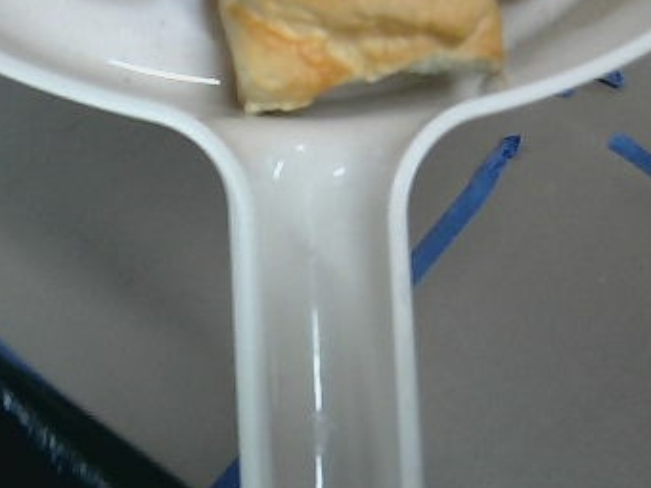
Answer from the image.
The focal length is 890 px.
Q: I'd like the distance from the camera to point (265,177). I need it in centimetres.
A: 15.4 cm
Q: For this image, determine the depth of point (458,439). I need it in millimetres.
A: 340 mm
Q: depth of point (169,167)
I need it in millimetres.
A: 376 mm
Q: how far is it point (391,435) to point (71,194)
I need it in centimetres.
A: 25.6 cm
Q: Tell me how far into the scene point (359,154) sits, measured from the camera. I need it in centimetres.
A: 15.6 cm
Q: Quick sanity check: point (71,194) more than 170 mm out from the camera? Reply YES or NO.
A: YES
